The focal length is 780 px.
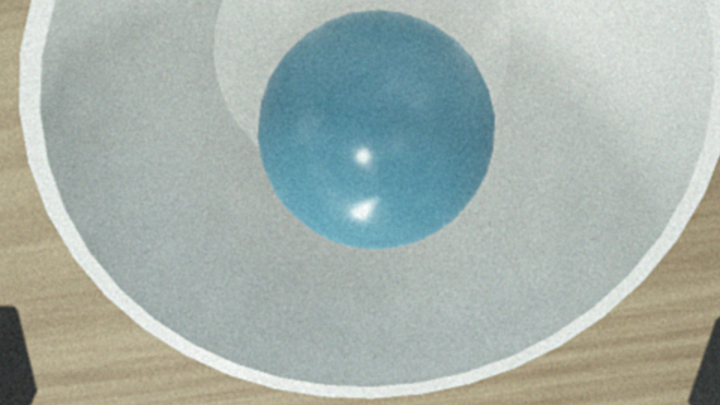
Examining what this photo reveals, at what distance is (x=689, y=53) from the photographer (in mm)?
125

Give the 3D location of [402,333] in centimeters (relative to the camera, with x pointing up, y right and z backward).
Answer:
(-2.7, 0.9, -16.1)

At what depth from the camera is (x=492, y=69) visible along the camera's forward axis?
0.526 feet

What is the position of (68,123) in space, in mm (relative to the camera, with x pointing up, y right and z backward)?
(13, -49, -129)

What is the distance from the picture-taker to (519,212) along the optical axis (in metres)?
0.16

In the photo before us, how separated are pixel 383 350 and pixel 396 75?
0.06 m

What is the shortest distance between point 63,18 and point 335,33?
0.04m

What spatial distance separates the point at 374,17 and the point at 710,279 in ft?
0.39

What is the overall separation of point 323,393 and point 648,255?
0.07 metres

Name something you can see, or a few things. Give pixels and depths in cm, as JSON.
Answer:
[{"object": "ball", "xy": [375, 129], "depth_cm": 12.1}, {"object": "bowl", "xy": [308, 306], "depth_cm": 16.3}]

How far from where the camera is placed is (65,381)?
0.681 ft

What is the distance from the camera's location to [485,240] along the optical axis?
0.542 feet

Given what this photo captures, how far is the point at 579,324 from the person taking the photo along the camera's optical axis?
0.14 m

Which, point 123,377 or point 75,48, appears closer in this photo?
point 75,48

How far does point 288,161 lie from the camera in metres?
0.13

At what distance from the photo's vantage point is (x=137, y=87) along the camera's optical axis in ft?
0.47
